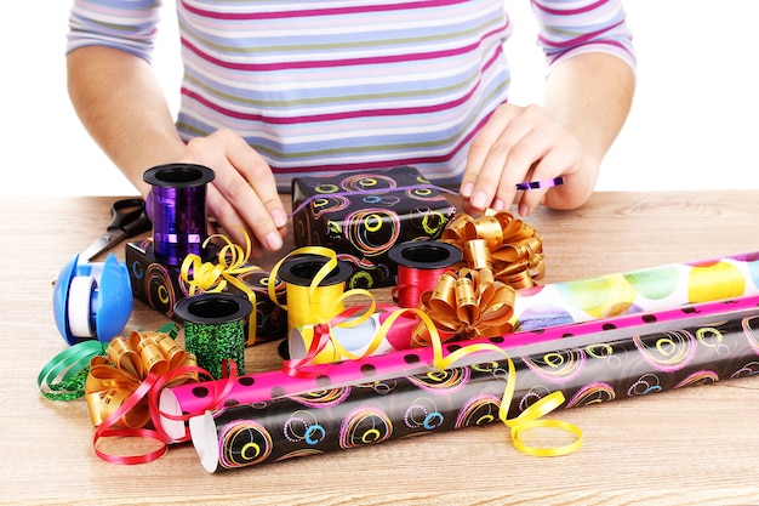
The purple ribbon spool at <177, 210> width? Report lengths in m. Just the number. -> 0.05
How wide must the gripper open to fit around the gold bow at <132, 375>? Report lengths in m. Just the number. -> 0.09
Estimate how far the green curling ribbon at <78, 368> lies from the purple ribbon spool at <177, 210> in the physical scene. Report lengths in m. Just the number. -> 0.18
